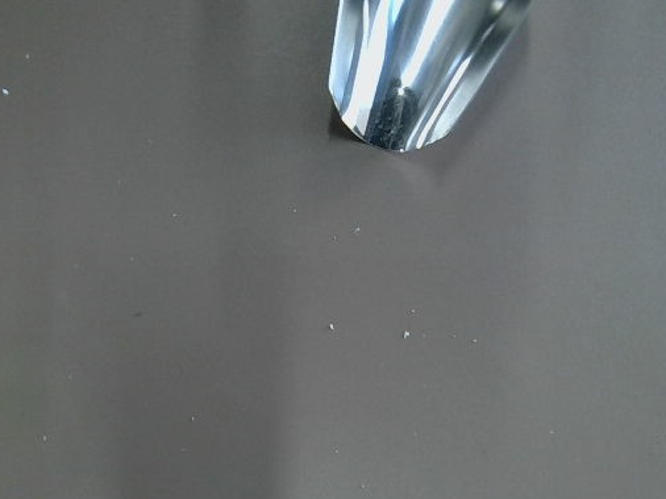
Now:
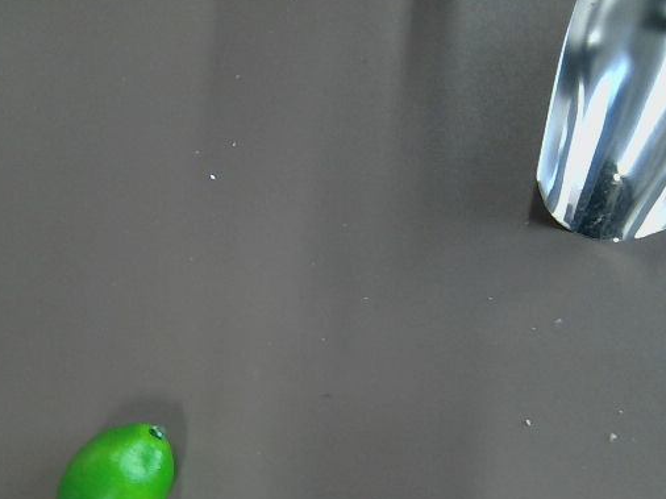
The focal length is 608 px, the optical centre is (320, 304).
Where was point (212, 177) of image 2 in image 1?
[5, 91]
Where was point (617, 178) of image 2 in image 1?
[402, 91]
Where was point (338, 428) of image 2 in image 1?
[151, 346]
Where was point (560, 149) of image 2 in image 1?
[349, 64]
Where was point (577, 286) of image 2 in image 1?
[373, 196]
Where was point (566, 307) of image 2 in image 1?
[364, 216]
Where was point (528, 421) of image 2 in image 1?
[331, 326]
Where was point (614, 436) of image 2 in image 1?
[407, 333]
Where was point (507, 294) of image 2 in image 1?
[310, 206]
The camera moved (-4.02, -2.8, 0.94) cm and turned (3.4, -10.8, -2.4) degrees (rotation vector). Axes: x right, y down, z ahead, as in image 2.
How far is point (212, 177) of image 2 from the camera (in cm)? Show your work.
In image 1: (5, 91)
Lens distortion: small
Without the rotation = (5, 91) rotated by (-3.4, 10.8, 2.4) degrees = (150, 135)
Parallax in x = 150 - 212 = -62 px
Pixels from centre = 150 - 320 = -170 px
Depth = (focal length · move right - pixels from centre · move ahead) / parallax = (608 · (-4.02) - (-170) · 0.94) / (-62) = (-2444.16 - (-159.8)) / (-62) = -2284.36 / (-62) = 36.8 cm
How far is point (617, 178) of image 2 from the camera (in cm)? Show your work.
In image 1: (402, 91)
Lens distortion: small
Without the rotation = (402, 91) rotated by (-3.4, 10.8, 2.4) degrees = (529, 128)
Parallax in x = 529 - 617 = -88 px
Pixels from centre = 529 - 320 = 209 px
Depth = (focal length · move right - pixels from centre · move ahead) / parallax = (608 · (-4.02) - 209 · 0.94) / (-88) = (-2444.16 - 196.46) / (-88) = -2640.62 / (-88) = 30.0 cm
